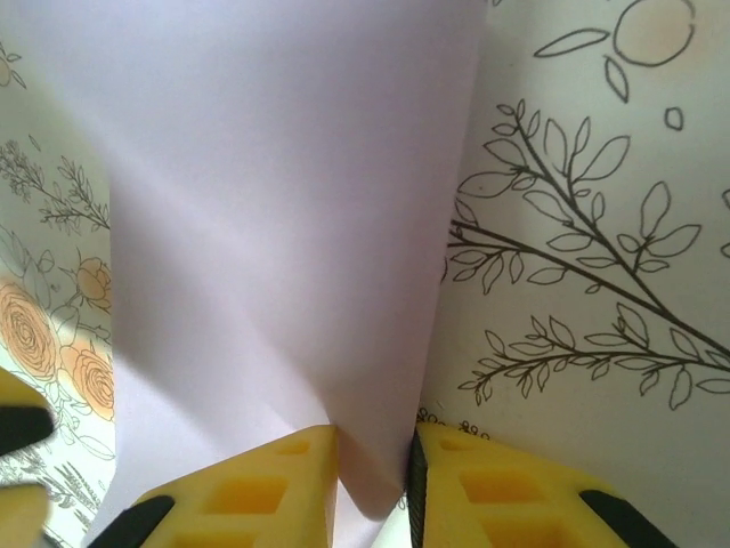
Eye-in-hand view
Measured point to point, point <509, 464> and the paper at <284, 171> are 6.7 centimetres apart.
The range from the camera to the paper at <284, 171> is 9.0 centimetres.
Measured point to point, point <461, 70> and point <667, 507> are 8.0 centimetres apart.
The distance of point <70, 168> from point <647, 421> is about 14.9 centimetres.
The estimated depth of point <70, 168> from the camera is 12.4 centimetres.
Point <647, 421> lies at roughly 7.2 centimetres from the camera.
